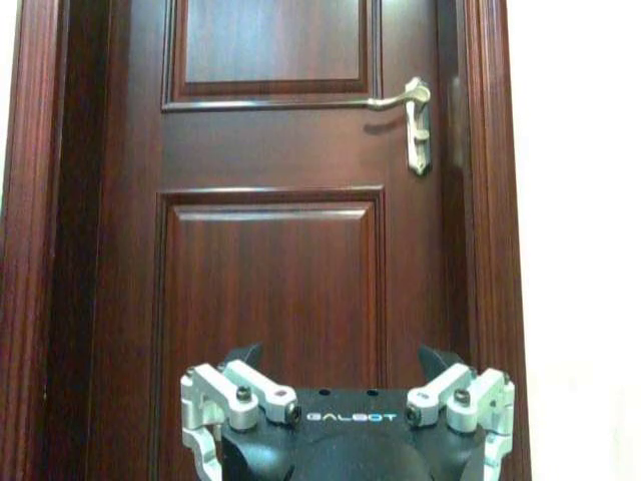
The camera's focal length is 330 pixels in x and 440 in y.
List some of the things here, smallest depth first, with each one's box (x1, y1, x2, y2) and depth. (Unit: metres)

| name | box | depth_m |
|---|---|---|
| metal door handle | [366, 77, 431, 175] | 0.616 |
| brown wooden door | [88, 0, 453, 479] | 0.646 |

